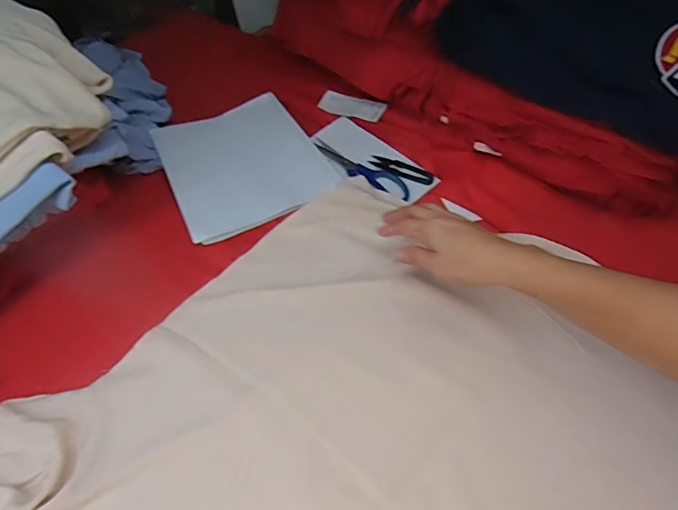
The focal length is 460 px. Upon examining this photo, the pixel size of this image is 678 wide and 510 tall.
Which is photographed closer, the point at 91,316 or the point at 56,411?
the point at 56,411

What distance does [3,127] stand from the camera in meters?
0.42

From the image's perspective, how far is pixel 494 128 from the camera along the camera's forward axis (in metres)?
0.64

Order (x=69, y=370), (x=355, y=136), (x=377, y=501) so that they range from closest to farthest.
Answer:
(x=377, y=501) < (x=69, y=370) < (x=355, y=136)

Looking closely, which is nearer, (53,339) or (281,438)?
(281,438)

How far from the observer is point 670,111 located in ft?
1.90

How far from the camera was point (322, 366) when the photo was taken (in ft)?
1.55

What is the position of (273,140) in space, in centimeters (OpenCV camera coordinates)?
(-9.9, -17.3, 69.7)

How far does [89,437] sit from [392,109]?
23.76 inches

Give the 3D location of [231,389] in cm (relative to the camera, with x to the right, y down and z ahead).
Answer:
(-10.8, 13.5, 46.4)

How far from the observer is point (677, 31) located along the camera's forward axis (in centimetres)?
65.8

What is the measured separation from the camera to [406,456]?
1.379ft

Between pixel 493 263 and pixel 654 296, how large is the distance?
12.2cm

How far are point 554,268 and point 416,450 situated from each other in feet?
0.67

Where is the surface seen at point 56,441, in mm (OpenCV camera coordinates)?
(-266, 176, 435)

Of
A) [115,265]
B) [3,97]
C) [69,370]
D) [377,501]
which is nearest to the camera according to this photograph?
[377,501]

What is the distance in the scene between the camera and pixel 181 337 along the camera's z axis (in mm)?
508

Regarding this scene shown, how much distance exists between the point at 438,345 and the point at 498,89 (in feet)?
1.21

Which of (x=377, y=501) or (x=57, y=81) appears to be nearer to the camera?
(x=377, y=501)

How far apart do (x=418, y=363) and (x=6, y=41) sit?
52.7cm

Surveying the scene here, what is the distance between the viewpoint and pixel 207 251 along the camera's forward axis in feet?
1.90

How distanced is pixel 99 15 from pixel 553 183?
122.6cm

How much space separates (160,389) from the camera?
1.544ft
